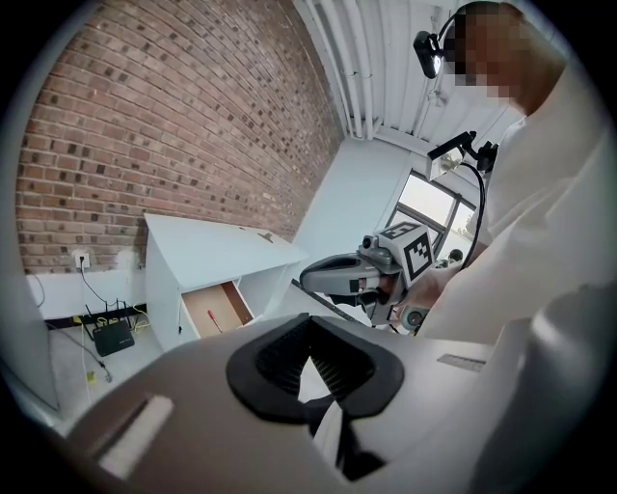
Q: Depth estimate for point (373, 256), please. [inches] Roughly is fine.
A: 8in
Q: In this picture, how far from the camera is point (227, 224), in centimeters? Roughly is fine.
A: 110cm
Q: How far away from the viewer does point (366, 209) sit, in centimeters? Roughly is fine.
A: 206cm
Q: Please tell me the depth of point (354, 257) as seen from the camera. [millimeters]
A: 219mm
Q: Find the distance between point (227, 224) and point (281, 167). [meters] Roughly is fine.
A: 0.76m
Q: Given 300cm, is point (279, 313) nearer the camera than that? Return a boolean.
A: true
